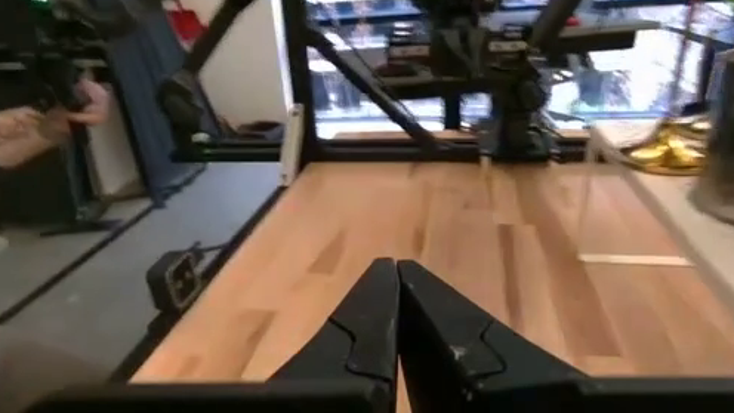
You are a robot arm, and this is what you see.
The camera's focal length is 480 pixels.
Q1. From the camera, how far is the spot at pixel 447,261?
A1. approx. 54.5 centimetres

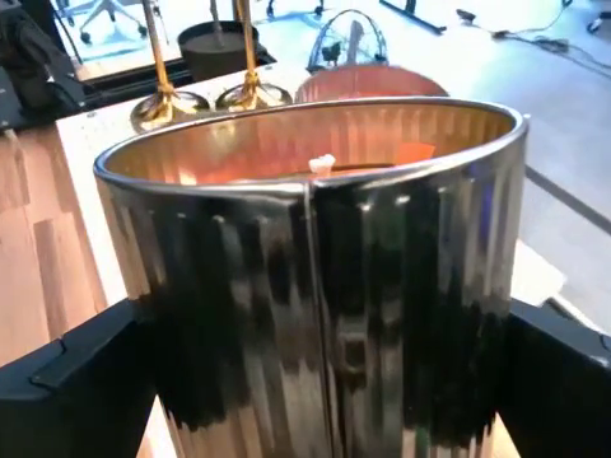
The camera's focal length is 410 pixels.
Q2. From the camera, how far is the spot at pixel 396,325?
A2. approx. 6.1 centimetres

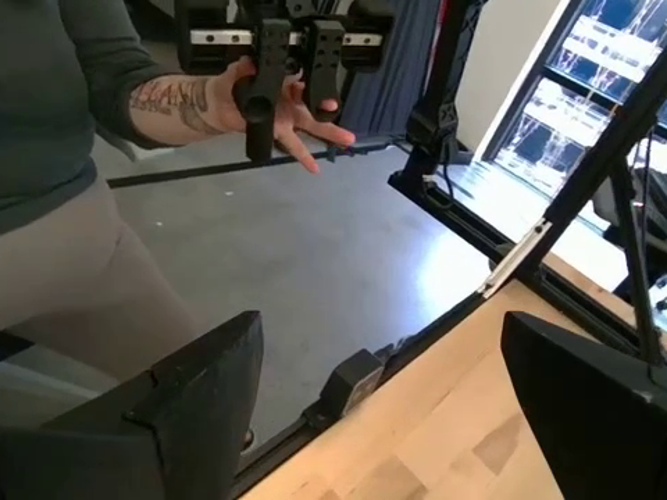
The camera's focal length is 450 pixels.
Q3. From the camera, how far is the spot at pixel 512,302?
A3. approx. 66.4 centimetres

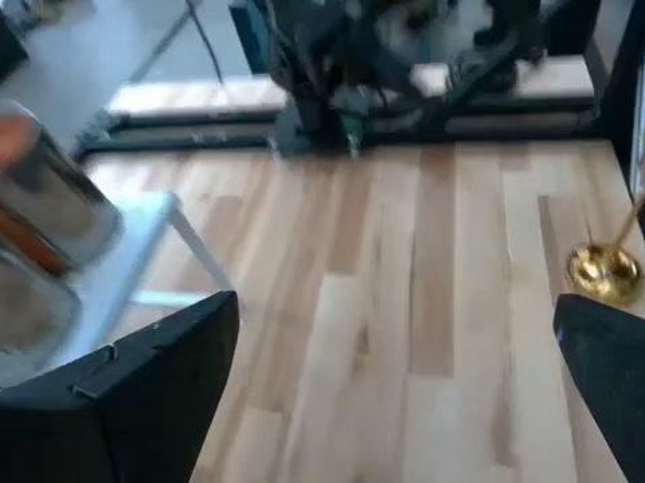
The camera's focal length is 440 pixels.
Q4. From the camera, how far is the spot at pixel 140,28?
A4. approx. 325.6 centimetres

